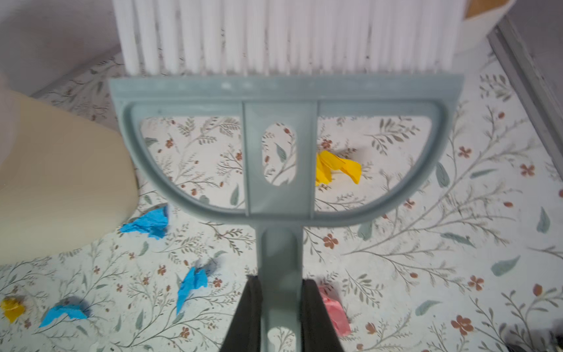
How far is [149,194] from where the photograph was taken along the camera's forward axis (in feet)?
1.30

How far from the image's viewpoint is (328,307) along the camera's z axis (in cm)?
28.3

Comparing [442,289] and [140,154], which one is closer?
[140,154]

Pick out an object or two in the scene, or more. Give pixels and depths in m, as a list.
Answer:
- pale blue brush (279,165): 0.334 m

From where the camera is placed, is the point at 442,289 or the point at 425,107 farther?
the point at 442,289

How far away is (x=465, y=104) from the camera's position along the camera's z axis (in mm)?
273

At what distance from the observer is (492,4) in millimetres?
222

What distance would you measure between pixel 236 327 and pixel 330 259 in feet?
0.82

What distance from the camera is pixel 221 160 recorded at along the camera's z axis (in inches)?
14.30

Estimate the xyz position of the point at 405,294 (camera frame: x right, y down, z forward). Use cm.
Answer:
(15.0, 13.3, 27.1)

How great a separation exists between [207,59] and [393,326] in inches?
12.86

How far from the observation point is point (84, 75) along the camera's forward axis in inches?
19.21

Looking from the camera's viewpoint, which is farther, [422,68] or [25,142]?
[25,142]

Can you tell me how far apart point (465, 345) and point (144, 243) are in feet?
1.52

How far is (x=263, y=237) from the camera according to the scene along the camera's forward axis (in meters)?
0.09

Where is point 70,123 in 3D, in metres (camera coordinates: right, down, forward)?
(-0.306, -0.072, 0.320)

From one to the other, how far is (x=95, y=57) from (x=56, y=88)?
4.79 inches

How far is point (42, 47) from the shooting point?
0.47 meters
